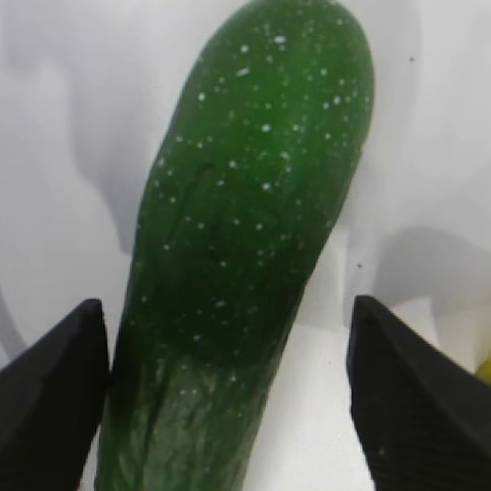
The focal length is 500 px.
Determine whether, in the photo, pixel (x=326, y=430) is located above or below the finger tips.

Below.

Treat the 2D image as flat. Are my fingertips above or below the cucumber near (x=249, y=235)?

Below.

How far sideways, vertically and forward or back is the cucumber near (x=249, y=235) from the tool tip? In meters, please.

0.005 m to the right, 0.032 m up, 0.014 m back.

